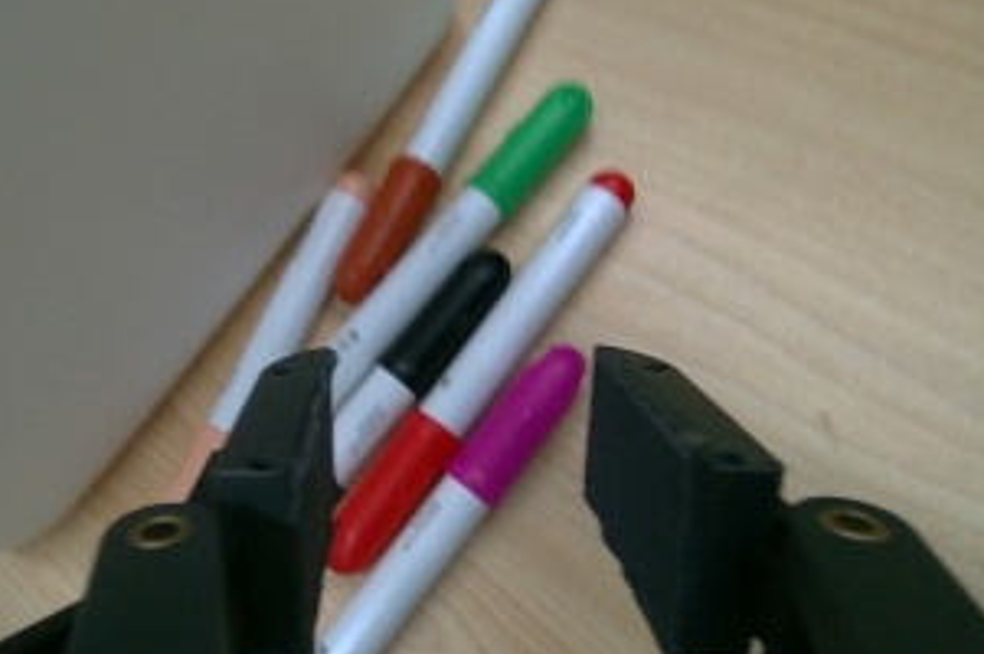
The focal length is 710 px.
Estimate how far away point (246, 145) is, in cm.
17.9
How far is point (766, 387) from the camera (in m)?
0.189
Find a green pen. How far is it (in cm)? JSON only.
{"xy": [544, 135], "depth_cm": 20.9}
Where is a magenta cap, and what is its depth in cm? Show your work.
Position in the image: (524, 413)
Edges: (470, 488), (573, 348)
Size in pixels = sqrt((573 - 470)**2 + (488 - 348)**2) = 174 px
Physical size ~ 4.5 cm
Depth = focal length * physical size / size in pixels = 710 * 4.5 / 174 = 18.4 cm
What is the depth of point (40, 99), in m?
0.126
